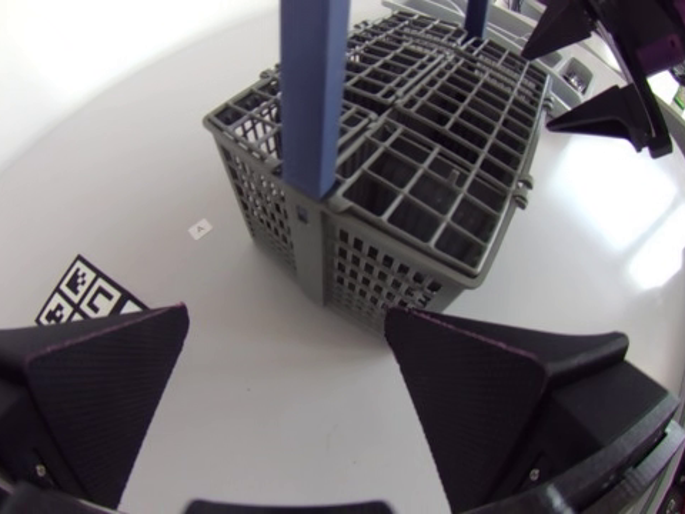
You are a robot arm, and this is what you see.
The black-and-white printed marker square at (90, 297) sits 0.152 meters from the camera.
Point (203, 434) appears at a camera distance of 0.175 meters.
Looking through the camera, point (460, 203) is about 0.123 meters away.
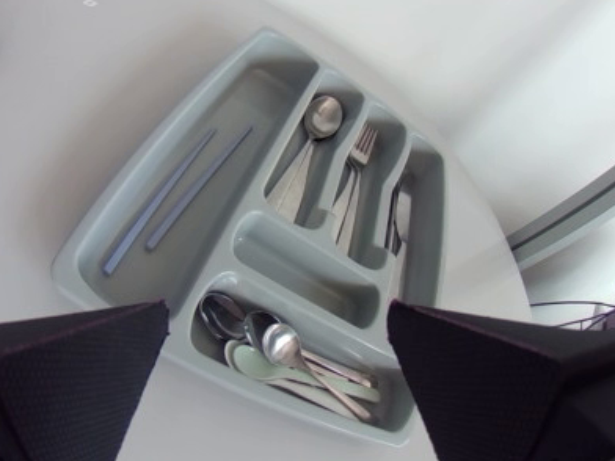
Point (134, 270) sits 0.229 meters from the camera.
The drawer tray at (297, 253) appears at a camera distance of 0.274 meters.
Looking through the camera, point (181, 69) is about 0.349 meters away.
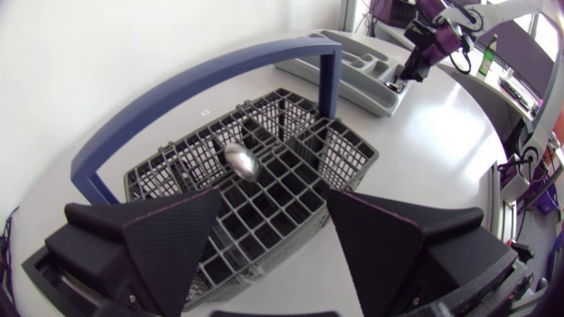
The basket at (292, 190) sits 0.170 meters from the camera.
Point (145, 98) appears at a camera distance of 0.079 meters.
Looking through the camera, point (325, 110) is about 0.203 meters away.
